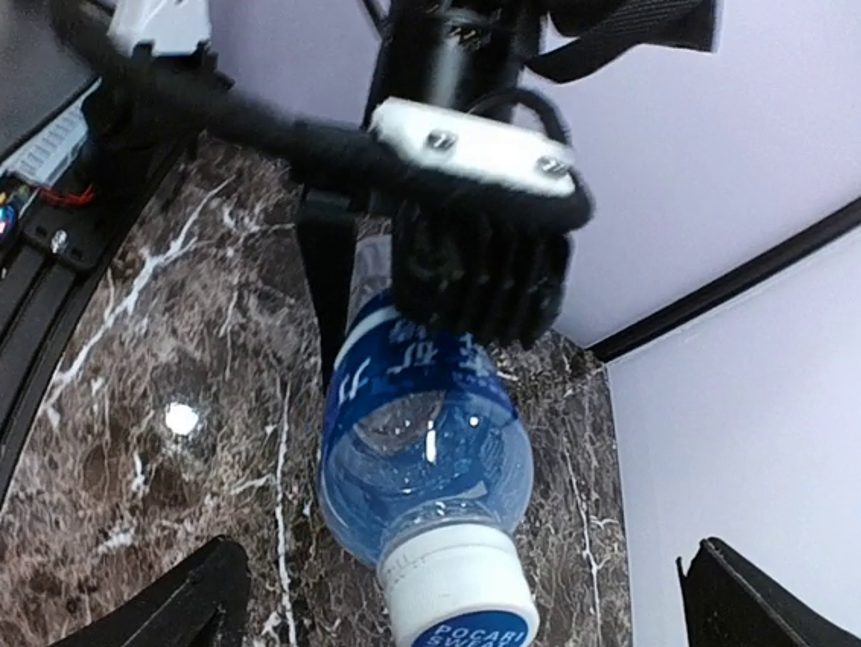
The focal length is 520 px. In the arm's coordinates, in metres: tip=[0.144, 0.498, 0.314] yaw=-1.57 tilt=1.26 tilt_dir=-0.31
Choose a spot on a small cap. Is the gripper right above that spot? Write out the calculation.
Small cap: at (455, 586)
Spot straight below the gripper: (468, 574)
Error right in the picture ≈ -0.004 m
Error up in the picture ≈ -0.003 m
Picture right, in the arm's axes = (cos(yaw), sin(yaw)) = (cos(-1.57), sin(-1.57)) = (0.001, -1.000)
Picture up, in the arm's axes = (-sin(yaw), cos(yaw)) = (1.000, 0.001)
Move = error right * picture right + error up * picture up = -0.004 * (0.001, -1.000) + (-0.003) * (1.000, 0.001) = (-0.003, 0.004) m
Goal = tip + move = (0.144, 0.498) + (-0.003, 0.004) = (0.141, 0.502) m
Distance to move = sqrt((-0.003)^2 + 0.004^2) = 0.005 m
Lined up (within 0.02 m)? 0.005 < 0.02, so yes
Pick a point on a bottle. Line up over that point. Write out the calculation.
Bottle: at (425, 468)
Spot straight below the gripper: (468, 574)
Error right in the picture ≈ 0.000 m
Error up in the picture ≈ 0.028 m
Picture right, in the arm's axes = (cos(yaw), sin(yaw)) = (cos(-1.57), sin(-1.57)) = (0.001, -1.000)
Picture up, in the arm's axes = (-sin(yaw), cos(yaw)) = (1.000, 0.001)
Move = error right * picture right + error up * picture up = 0.000 * (0.001, -1.000) + 0.028 * (1.000, 0.001) = (0.028, 0.000) m
Goal = tip + move = (0.144, 0.498) + (0.028, 0.000) = (0.172, 0.498) m
Distance to move = sqrt(0.028^2 + 0.000^2) = 0.028 m
Already lined up (within 0.02 m)? 0.028 >= 0.02, so no
